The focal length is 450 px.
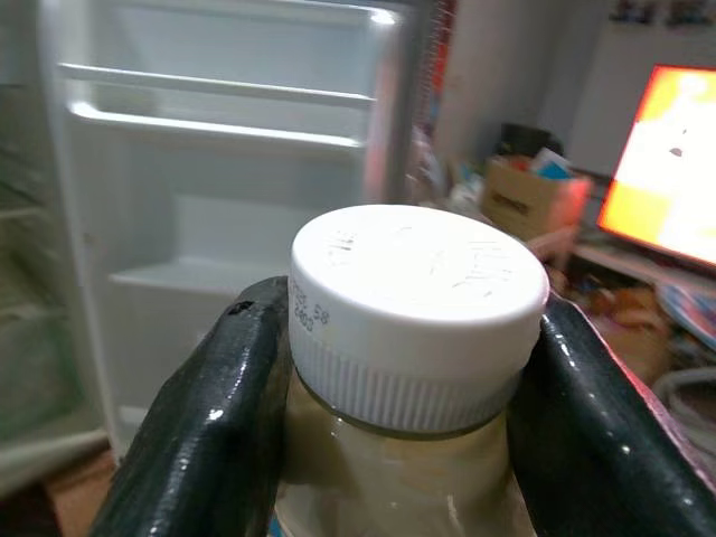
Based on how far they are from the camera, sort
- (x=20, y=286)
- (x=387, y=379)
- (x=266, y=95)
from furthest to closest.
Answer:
(x=20, y=286) > (x=266, y=95) > (x=387, y=379)

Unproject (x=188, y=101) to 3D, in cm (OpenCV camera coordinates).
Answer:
(-18.0, -17.1, 48.1)

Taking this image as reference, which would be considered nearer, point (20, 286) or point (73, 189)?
point (73, 189)

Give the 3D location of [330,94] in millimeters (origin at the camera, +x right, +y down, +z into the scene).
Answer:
(-28, -171, 465)

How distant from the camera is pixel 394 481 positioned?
0.211ft

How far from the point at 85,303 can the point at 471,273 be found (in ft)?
2.042

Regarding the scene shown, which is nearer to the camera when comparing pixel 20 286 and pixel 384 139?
pixel 384 139

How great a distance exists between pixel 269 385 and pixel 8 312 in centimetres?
89.0

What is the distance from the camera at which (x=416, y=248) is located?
7.1 cm

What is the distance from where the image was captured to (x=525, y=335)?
0.201 feet

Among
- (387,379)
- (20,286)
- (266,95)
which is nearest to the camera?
(387,379)

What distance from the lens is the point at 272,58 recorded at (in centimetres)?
48.9

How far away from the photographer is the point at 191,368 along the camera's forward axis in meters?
0.063

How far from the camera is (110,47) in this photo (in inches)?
19.56

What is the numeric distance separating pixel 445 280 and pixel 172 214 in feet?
1.925

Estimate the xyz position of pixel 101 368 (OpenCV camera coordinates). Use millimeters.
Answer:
(-354, 148, 622)

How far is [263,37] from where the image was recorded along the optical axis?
48.3cm

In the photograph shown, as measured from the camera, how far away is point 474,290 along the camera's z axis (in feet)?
0.202

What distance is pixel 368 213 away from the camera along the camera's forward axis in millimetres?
81

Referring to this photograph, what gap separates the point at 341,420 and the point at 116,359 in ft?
2.194

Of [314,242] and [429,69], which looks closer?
[314,242]

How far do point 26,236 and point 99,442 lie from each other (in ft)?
1.298

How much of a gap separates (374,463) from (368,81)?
445 millimetres
